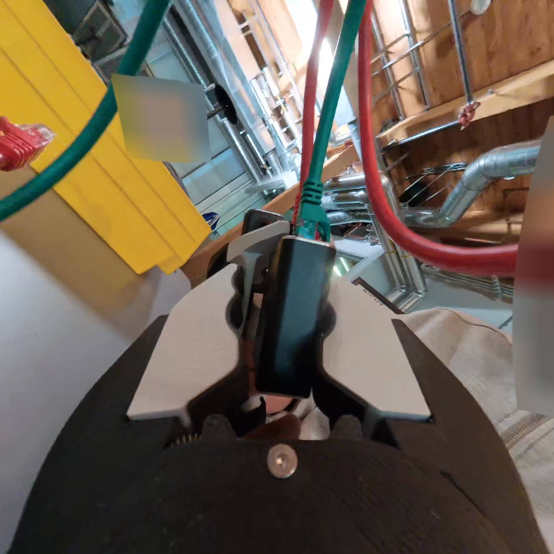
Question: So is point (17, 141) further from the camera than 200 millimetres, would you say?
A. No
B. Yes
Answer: A

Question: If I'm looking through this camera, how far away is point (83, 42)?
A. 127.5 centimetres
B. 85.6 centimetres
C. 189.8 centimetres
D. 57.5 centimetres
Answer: C

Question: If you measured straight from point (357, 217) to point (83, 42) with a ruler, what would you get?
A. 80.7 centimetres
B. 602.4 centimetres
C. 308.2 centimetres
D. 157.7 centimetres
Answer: C

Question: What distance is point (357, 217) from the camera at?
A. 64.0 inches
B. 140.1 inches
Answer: B

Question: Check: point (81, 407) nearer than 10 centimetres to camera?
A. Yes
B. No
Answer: A

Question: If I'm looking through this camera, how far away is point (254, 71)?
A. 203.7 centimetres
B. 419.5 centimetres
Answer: B

